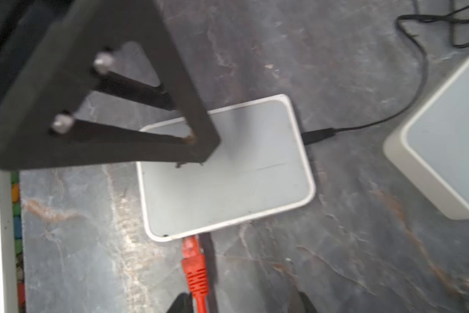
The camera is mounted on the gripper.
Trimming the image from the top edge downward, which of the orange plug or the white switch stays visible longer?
The orange plug.

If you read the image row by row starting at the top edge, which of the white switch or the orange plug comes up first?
The white switch.

